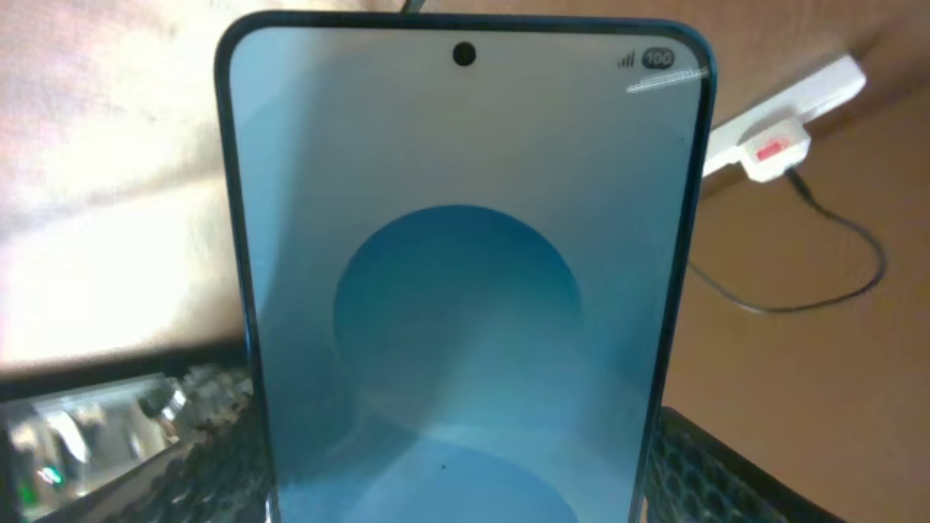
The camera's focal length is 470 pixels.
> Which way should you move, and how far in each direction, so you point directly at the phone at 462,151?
0.0 centimetres right, 5.5 centimetres up.
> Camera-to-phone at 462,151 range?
7.3 centimetres.
